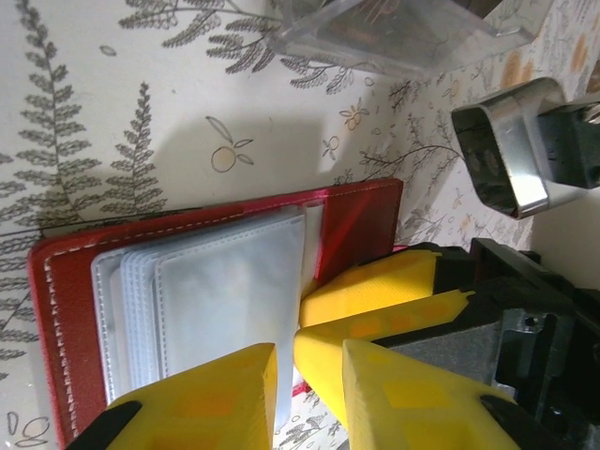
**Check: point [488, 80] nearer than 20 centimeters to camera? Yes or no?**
No

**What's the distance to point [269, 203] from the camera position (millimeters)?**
About 129 millimeters

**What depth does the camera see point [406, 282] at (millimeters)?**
About 155 millimeters

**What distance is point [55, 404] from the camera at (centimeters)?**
About 9.4 centimeters

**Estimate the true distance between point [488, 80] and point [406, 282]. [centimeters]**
About 17.1 centimeters

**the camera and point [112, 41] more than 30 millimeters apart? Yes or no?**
Yes

